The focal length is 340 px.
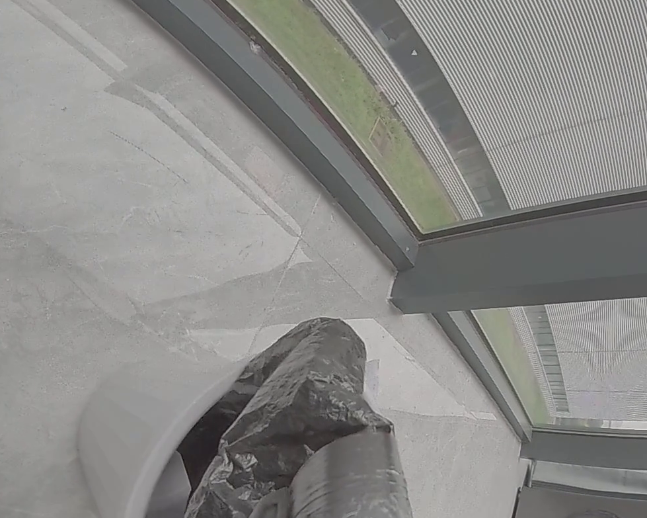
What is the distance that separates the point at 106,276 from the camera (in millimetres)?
331

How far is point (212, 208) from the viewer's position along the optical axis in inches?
17.59

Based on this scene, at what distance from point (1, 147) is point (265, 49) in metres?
0.39

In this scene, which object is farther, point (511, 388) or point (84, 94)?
point (511, 388)

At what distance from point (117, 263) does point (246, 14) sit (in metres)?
0.41

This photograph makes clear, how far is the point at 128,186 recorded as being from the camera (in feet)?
1.20

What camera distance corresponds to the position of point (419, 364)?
0.78 meters

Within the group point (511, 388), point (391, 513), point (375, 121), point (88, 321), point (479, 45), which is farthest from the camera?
point (511, 388)

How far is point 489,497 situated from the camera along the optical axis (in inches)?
43.69

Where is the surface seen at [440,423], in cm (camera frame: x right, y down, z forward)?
(32.2, 42.6, 83.2)

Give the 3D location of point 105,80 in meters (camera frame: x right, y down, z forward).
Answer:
(-0.260, -0.232, 0.359)

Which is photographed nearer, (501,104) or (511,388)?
(501,104)

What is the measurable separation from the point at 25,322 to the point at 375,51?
557mm

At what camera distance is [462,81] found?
1.532ft

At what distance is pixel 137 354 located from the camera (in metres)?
0.34

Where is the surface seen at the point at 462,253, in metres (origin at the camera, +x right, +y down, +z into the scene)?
(0.269, -0.015, 0.655)

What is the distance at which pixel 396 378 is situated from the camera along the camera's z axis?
27.56 inches

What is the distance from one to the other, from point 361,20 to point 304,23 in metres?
0.08

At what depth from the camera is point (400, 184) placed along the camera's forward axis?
2.198ft

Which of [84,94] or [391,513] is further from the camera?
[84,94]

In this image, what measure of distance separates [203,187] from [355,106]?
0.957 ft

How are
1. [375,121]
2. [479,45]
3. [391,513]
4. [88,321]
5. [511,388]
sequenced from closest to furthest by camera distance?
[391,513]
[88,321]
[479,45]
[375,121]
[511,388]

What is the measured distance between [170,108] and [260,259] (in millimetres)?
243
